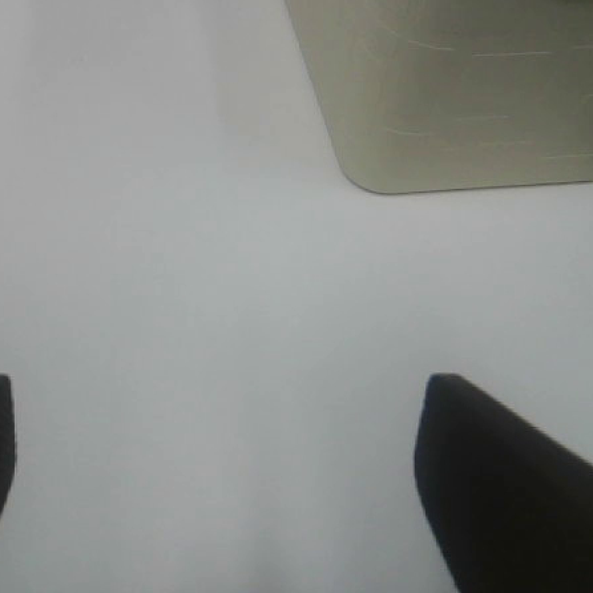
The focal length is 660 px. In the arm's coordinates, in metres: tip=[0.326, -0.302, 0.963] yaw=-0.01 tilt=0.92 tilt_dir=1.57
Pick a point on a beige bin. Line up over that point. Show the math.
Beige bin: at (456, 67)
Going straight down, the gripper lands at: (204, 573)
Offset right in the image ≈ 0.134 m
Offset up in the image ≈ 0.237 m
Image right, in the arm's axes = (cos(yaw), sin(yaw)) = (cos(-0.01), sin(-0.01)) = (1.000, -0.010)
Image up, in the arm's axes = (-sin(yaw), cos(yaw)) = (0.010, 1.000)
Move = offset right * image right + offset up * image up = 0.134 * (1.000, -0.010) + 0.237 * (0.010, 1.000) = (0.136, 0.236) m
New position = tip + move = (0.326, -0.302) + (0.136, 0.236) = (0.462, -0.066) m
Distance to move = sqrt(0.136^2 + 0.236^2) = 0.272 m
Lined up to begin with (within 0.02 m)? 0.272 >= 0.02, so no
